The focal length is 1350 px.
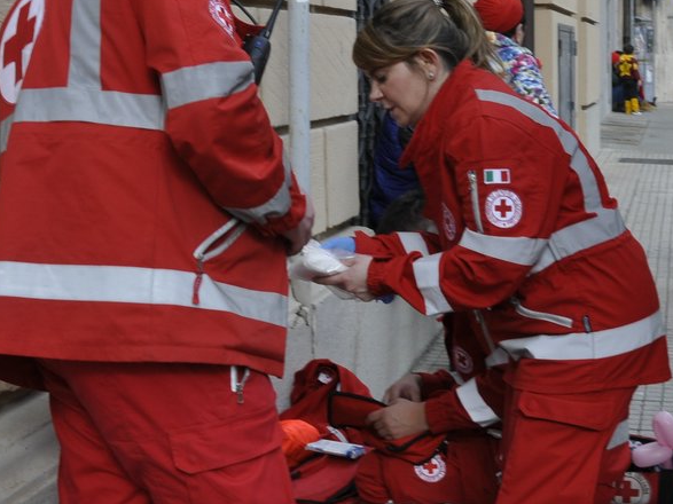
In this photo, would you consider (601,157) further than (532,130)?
Yes

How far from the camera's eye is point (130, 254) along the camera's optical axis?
245 cm

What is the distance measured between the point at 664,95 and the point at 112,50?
3212cm

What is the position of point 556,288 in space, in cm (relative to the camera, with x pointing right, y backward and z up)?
(52, -327, -9)

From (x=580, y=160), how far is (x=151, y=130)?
4.16ft

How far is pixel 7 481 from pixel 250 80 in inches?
42.5

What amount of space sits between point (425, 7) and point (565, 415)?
3.52 ft

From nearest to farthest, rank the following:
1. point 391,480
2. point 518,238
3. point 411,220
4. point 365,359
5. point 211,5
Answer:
point 211,5 → point 518,238 → point 391,480 → point 411,220 → point 365,359

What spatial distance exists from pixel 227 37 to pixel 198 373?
0.62 m

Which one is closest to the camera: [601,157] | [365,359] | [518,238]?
[518,238]

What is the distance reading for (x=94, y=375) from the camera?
98.1 inches

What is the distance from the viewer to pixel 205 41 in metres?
2.41

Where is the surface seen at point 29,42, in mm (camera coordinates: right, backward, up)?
(-590, -2564, 402)

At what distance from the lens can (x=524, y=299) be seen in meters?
3.31

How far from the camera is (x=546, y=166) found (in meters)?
3.17

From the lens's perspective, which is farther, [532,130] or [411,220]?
[411,220]

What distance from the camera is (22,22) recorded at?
2.61m

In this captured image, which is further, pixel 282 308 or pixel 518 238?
pixel 518 238

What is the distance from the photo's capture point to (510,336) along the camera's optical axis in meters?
3.37

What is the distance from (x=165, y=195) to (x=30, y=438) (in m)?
0.87

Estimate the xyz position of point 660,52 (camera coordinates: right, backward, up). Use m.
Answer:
(7.68, -32.75, 4.76)

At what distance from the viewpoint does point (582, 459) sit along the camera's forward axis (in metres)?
3.26

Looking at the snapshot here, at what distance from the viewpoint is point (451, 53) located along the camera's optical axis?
3.43 meters
